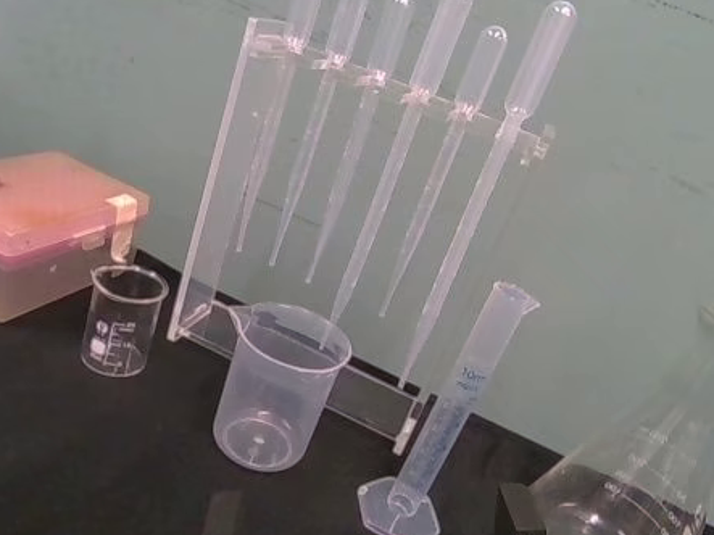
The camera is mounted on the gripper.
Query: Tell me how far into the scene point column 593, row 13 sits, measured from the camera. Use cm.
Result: 55.7 centimeters
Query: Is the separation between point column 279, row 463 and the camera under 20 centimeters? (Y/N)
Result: N
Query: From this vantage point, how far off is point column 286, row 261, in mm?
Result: 716 millimeters
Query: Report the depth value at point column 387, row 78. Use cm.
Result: 32.1 centimeters
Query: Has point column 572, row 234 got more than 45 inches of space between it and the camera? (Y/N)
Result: N
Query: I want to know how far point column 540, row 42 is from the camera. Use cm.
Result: 29.0 centimeters
